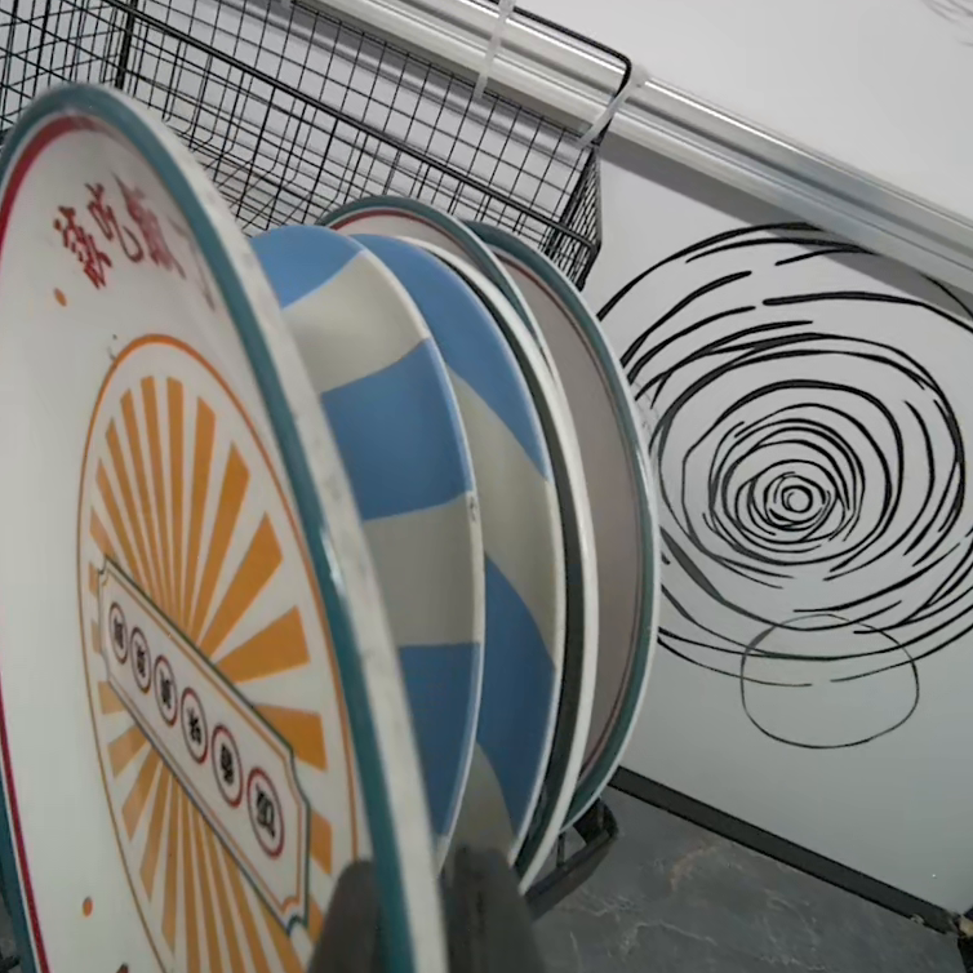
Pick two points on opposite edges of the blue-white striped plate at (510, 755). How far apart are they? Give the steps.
True size ~ 12.4 cm
Edges: (445, 258), (537, 805)
Size in pixels = sqrt((537 - 445)**2 + (805 - 258)**2) = 555 px
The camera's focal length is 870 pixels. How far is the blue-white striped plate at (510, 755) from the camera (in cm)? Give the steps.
Depth = focal length * true size / size in pixels = 870 * 12.4 / 555 = 19.4 cm
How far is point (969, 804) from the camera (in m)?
0.641
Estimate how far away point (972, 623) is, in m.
0.582
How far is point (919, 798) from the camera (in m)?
0.647
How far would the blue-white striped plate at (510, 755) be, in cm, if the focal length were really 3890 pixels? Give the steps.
Depth = focal length * true size / size in pixels = 3890 * 12.4 / 555 = 86.9 cm
